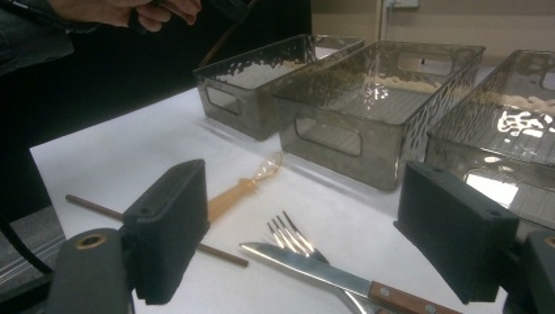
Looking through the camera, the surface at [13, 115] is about 33.9 inches away.
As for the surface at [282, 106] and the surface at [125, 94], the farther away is the surface at [125, 94].
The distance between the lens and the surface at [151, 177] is 14.0 inches.
